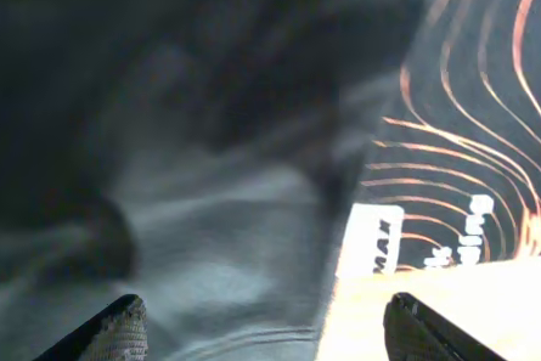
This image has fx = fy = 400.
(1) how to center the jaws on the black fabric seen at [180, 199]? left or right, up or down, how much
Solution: left by 0.024 m; up by 0.017 m
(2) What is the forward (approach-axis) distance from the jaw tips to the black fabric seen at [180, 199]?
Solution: around 0.026 m
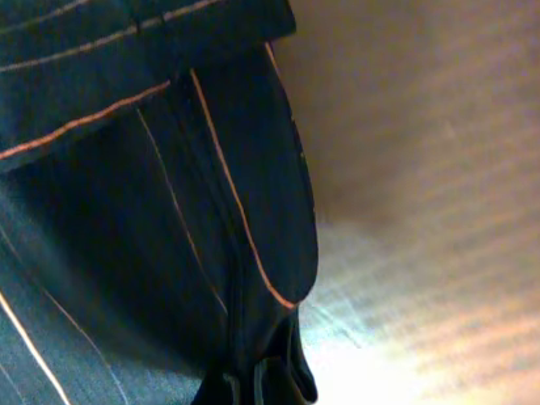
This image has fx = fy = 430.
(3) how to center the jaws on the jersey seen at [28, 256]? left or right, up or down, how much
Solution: left by 0.045 m; up by 0.029 m
